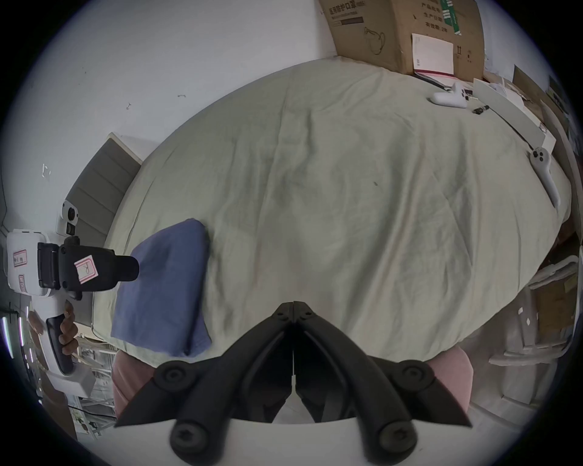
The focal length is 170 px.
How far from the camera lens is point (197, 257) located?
18.6 cm

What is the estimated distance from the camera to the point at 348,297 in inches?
5.26

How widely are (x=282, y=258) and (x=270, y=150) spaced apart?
0.187 m

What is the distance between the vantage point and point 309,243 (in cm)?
16.8

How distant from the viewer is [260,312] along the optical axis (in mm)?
153

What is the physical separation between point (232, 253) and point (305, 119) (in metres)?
0.268

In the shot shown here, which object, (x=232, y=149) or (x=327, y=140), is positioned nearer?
(x=327, y=140)

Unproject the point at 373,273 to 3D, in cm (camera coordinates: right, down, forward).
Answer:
(7.0, 3.4, 13.4)

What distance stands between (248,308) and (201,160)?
1.186 feet

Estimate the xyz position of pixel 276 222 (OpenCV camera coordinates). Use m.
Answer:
(-0.017, -0.012, 0.193)

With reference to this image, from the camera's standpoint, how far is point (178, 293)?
160mm

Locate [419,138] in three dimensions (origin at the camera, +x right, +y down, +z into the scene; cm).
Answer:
(18.6, -13.7, 17.9)

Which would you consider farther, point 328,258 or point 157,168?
point 157,168

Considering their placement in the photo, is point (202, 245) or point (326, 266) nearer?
point (326, 266)

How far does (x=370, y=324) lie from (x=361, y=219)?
98 millimetres

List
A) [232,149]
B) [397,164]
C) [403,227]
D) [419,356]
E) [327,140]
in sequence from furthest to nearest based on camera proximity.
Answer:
[232,149], [327,140], [397,164], [403,227], [419,356]

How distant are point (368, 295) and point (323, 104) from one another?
0.360 meters

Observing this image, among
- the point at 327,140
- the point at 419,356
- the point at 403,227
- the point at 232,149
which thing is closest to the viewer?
the point at 419,356

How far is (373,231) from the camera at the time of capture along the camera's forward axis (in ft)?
0.495

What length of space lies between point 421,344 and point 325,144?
26.3 centimetres

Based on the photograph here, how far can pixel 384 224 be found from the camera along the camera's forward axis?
0.490ft

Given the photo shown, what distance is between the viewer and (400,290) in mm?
120

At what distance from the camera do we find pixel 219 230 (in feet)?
0.719
